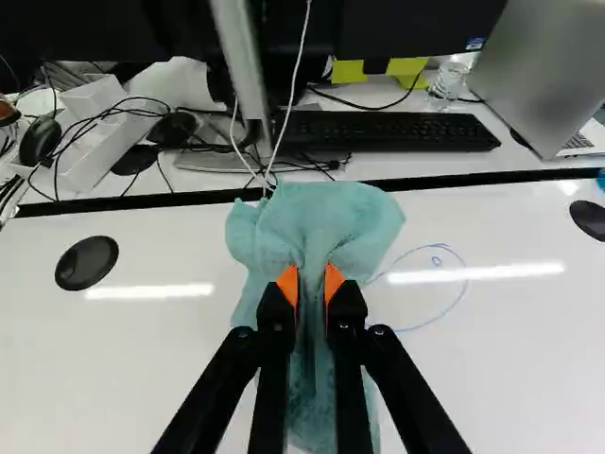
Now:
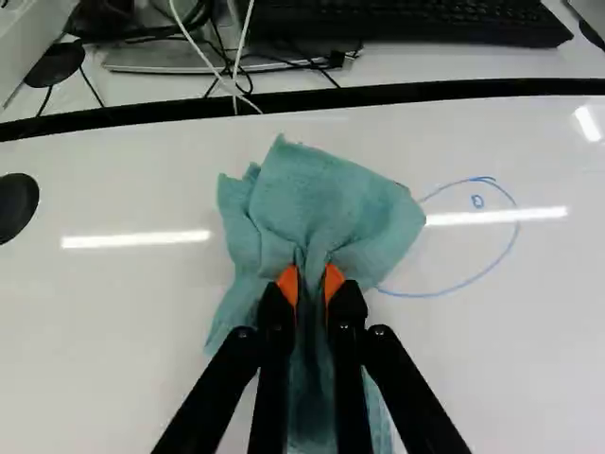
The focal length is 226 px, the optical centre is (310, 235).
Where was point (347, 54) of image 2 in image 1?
[340, 162]
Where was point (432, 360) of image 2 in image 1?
hidden
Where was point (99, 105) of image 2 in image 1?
[170, 190]
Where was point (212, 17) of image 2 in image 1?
[253, 141]
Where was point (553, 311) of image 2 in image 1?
[500, 345]
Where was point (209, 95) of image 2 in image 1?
[247, 186]
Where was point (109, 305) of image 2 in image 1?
[167, 335]
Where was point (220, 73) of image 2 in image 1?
[256, 172]
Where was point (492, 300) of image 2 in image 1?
[452, 335]
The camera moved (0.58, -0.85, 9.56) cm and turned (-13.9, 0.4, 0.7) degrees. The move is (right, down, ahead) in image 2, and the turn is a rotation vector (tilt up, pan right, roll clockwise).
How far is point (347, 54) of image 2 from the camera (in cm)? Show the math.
Match in image 1: (340, 162)
Lens distortion: small
Corrected for the turn = (340, 162) rotated by (13.9, -0.4, -0.7) degrees = (341, 95)
Shift in y = 95 - 54 = 41 px
Pixels from centre = 95 - 235 = -140 px
Depth = (focal length * move down - pixels from centre * move ahead) / shift = (226 * (-0.85) - (-140) * 9.56) / 41 = (-192.1 - (-1338.4)) / 41 = 1146.3 / 41 = 28.0 cm
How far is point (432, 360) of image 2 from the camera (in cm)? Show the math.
Match in image 1: hidden, so can't triangulate
Depth by eye ~ 19.4 cm
